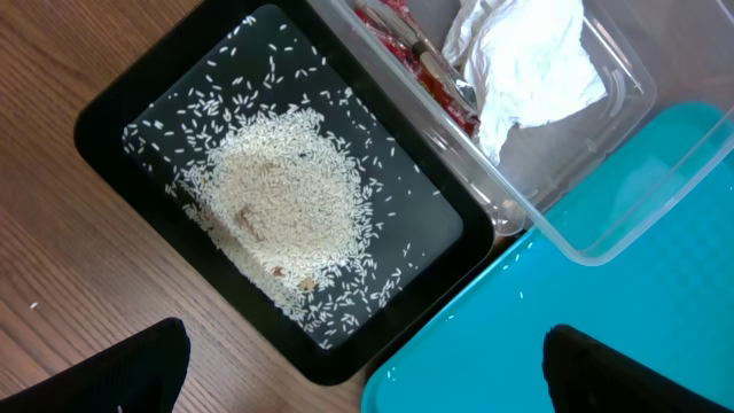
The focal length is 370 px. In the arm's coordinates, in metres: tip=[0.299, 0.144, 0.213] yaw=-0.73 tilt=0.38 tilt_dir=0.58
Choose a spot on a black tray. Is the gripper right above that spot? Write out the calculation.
Black tray: at (143, 85)
Spot straight below the gripper: (340, 225)
Error right in the image ≈ -0.144 m
Error up in the image ≈ 0.107 m
Image right, in the arm's axes = (cos(yaw), sin(yaw)) = (cos(-0.73), sin(-0.73)) = (0.745, -0.667)
Image up, in the arm's axes = (-sin(yaw), cos(yaw)) = (0.667, 0.745)
Move = error right × image right + error up × image up = -0.144 × (0.745, -0.667) + 0.107 × (0.667, 0.745) = (-0.036, 0.176) m
Goal = tip + move = (0.299, 0.144) + (-0.036, 0.176) = (0.263, 0.320) m
Length of the move = √((-0.036)² + 0.176²) = 0.180 m
Lined up (within 0.02 m)? 0.180 ≥ 0.02, so no
